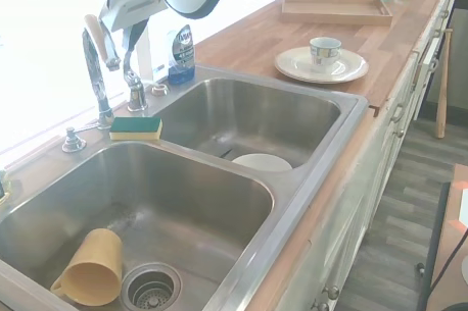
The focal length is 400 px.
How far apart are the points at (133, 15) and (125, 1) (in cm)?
5.6
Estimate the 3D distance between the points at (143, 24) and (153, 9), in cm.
4.6
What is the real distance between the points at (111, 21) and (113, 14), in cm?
1.5
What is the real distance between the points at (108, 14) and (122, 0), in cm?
3.8
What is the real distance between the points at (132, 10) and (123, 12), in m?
0.027
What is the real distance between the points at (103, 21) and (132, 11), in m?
0.054
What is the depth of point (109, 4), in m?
0.680
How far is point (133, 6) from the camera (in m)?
0.717
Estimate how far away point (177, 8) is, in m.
0.603
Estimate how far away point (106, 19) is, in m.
0.707
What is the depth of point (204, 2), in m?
0.585
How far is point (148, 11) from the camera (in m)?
0.770
